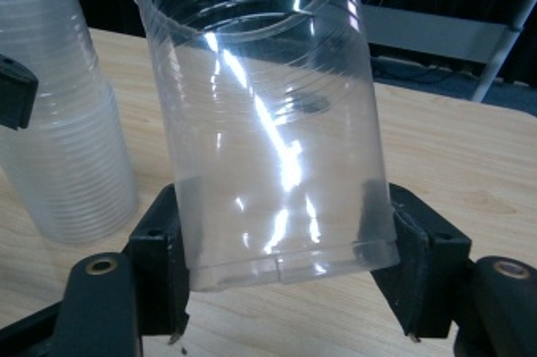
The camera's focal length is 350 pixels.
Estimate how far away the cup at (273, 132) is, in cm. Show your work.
Real size ≈ 5.0 cm
Edge pixels: (168, 148), (377, 117)
Size in the image = sqrt((377 - 168)^2 + (148 - 117)^2) = 211 px
Depth = focal length * real size / size in the image = 350 * 5.0 / 211 = 8.3 cm
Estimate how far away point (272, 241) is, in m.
0.07
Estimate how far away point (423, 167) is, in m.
0.31
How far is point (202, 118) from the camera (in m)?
0.08
